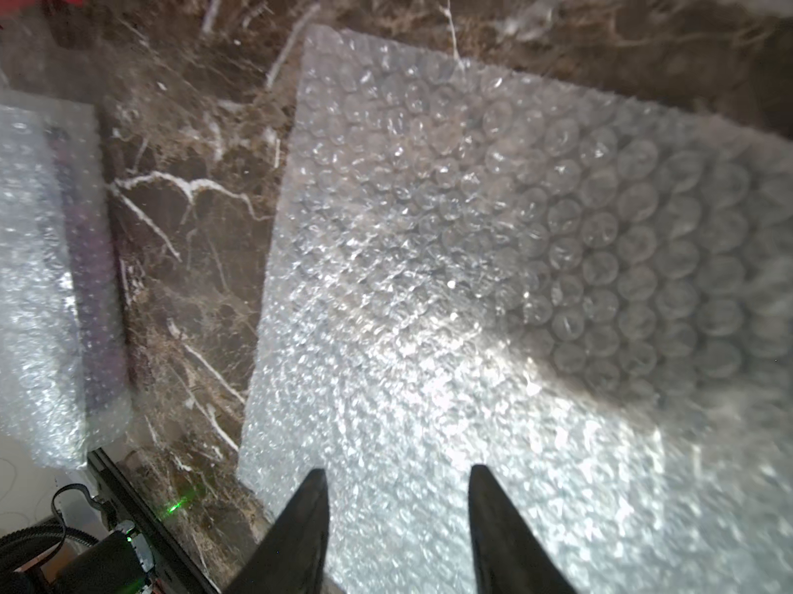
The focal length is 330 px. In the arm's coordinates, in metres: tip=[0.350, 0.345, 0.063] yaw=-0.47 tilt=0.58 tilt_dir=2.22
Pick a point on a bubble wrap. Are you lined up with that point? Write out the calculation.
Bubble wrap: pixel (18, 159)
Where the gripper would land: (461, 404)
Gap right in the picture ≈ -0.257 m
Gap up in the picture ≈ 0.098 m
Picture right, in the arm's axes = (cos(yaw), sin(yaw)) = (cos(-0.47), sin(-0.47)) = (0.892, -0.453)
Picture up, in the arm's axes = (-sin(yaw), cos(yaw)) = (0.453, 0.892)
Move = gap right × picture right + gap up × picture up = -0.257 × (0.892, -0.453) + 0.098 × (0.453, 0.892) = (-0.185, 0.204) m
Target = tip + move = (0.350, 0.345) + (-0.185, 0.204) = (0.165, 0.549) m
Length of the move = √((-0.185)² + 0.204²) = 0.275 m
Lined up (within 0.02 m)? 0.275 ≥ 0.02, so no
